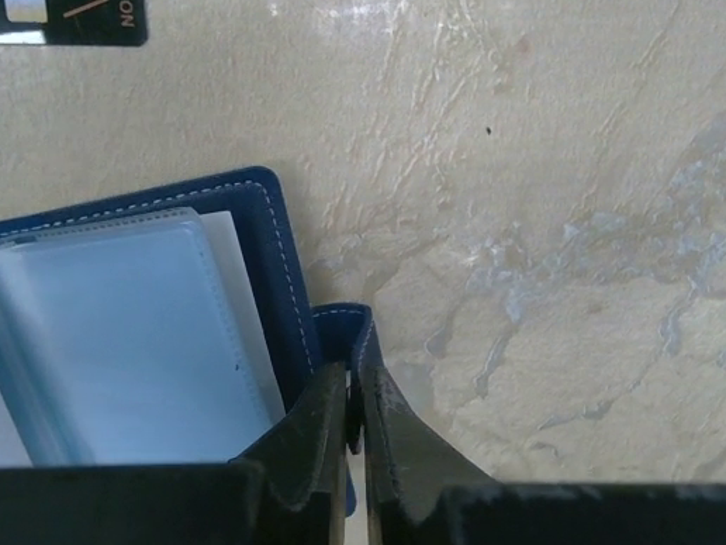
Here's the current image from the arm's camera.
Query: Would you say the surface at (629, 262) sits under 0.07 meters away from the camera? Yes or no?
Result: no
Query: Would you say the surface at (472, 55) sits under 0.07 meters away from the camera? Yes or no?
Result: no
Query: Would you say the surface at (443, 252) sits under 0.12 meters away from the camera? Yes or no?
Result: no
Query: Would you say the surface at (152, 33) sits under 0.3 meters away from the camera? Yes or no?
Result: yes
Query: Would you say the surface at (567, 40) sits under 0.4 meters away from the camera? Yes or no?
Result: yes
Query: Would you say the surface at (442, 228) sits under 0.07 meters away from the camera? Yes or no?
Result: no
